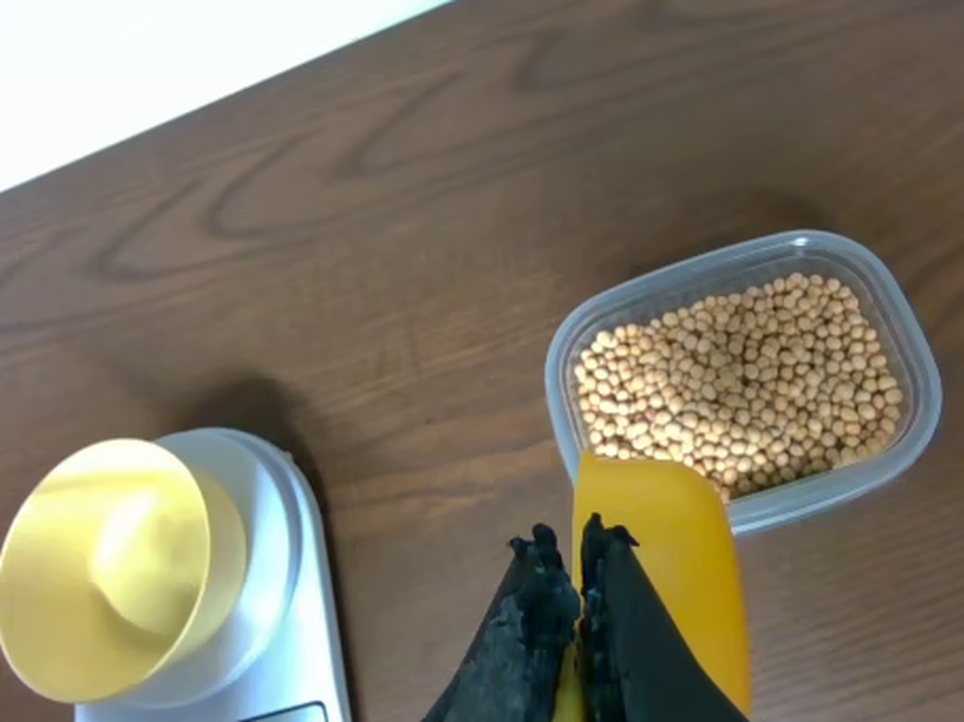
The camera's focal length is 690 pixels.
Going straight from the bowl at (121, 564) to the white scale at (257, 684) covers 10.0 centimeters.
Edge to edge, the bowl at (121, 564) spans 12.2 centimeters.
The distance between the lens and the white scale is 35.1 centimeters.
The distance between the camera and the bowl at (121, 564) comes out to 36.8 centimeters.
